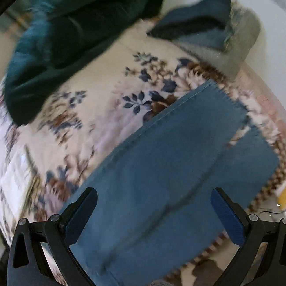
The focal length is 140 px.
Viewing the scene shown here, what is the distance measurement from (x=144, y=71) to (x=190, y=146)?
0.715 ft

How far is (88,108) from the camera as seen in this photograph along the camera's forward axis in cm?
30.2

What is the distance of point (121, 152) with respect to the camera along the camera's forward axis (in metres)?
0.271

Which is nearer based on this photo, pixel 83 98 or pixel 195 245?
pixel 195 245

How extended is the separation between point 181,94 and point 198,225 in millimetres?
287

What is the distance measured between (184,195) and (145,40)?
1.451 feet

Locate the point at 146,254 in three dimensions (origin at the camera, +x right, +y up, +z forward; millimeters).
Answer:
(0, -237, 214)

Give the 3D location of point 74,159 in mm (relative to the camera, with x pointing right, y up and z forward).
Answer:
(-162, -38, 284)

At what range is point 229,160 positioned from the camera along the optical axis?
237 mm

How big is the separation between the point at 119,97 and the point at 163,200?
241mm

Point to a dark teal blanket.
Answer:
(52, 50)

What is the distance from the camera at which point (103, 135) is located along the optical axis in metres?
0.286

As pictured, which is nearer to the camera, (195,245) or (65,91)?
(195,245)

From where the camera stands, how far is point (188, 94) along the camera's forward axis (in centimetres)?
28.1

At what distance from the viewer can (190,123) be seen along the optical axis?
0.265 m

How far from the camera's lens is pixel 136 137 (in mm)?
274

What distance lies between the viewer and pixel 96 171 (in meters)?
0.270
